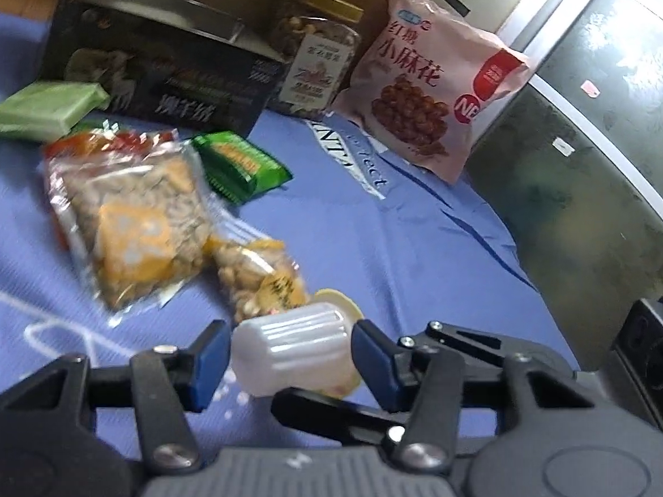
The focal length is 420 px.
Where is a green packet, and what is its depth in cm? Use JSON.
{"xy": [240, 166], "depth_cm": 29.0}
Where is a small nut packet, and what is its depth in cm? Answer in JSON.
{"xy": [260, 282], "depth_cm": 22.4}
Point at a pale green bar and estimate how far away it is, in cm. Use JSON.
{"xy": [42, 112], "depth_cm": 20.0}
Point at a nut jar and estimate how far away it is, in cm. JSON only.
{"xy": [316, 52], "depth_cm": 44.4}
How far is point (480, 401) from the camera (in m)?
0.09
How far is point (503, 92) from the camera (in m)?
0.53
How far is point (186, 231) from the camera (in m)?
0.22
